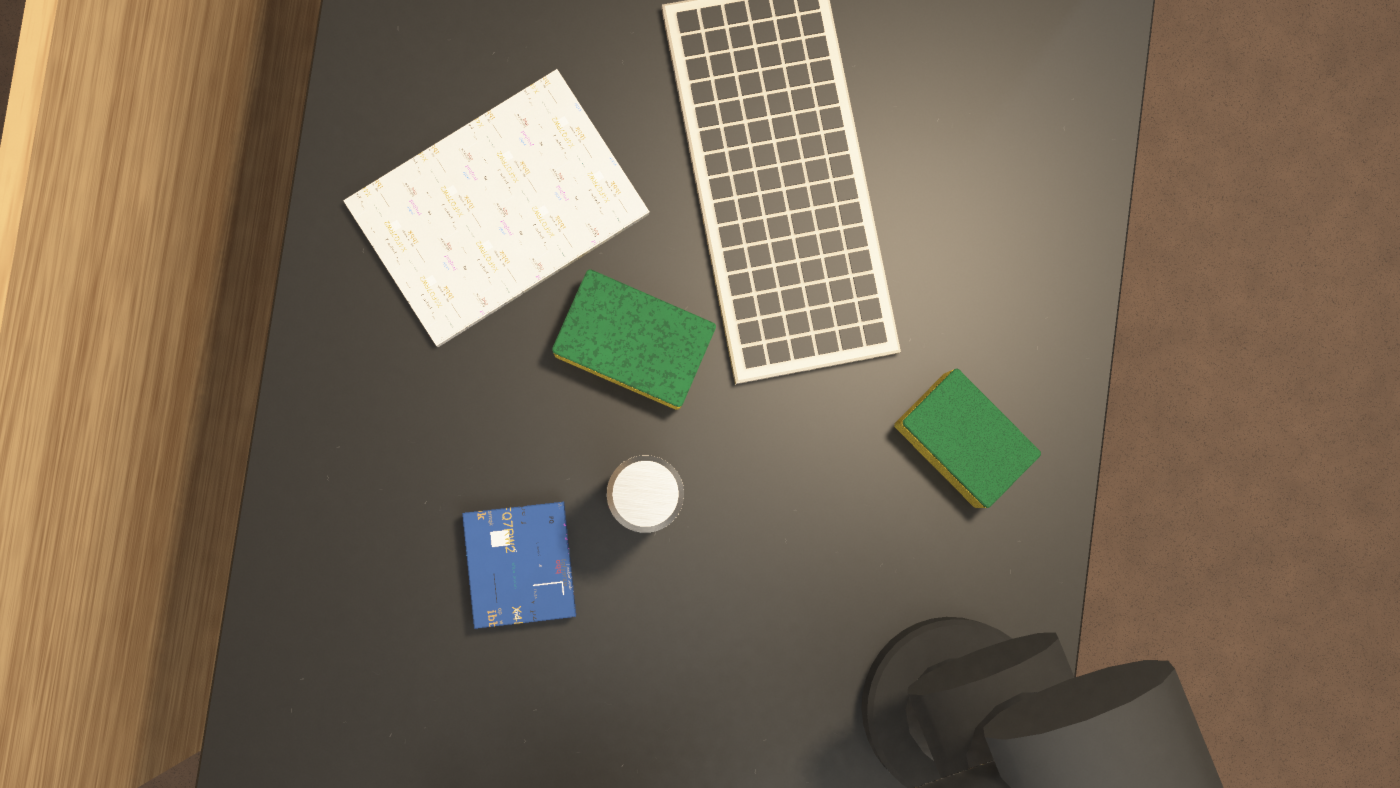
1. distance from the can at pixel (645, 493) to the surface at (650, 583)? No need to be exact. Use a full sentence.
A straight line from the can at pixel (645, 493) to the surface at (650, 583) would be 15 centimeters long.
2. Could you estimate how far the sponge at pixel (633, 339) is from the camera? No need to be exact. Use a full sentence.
Looking through the camera, the sponge at pixel (633, 339) is about 117 centimeters away.
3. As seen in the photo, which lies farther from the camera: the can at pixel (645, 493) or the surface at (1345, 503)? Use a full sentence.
Of the can at pixel (645, 493) and the surface at (1345, 503), the camera is farther from the surface at (1345, 503).
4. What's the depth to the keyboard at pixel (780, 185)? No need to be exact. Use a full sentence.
From the viewpoint of this photo, the keyboard at pixel (780, 185) is 121 centimeters away.
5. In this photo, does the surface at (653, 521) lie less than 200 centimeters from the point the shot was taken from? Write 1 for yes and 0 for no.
1
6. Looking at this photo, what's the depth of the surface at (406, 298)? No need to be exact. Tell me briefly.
The surface at (406, 298) is at a depth of 119 centimeters.
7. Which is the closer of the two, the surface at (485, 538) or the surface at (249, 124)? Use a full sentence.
Of the two, the surface at (485, 538) and the surface at (249, 124), the one nearest the camera is the surface at (485, 538).
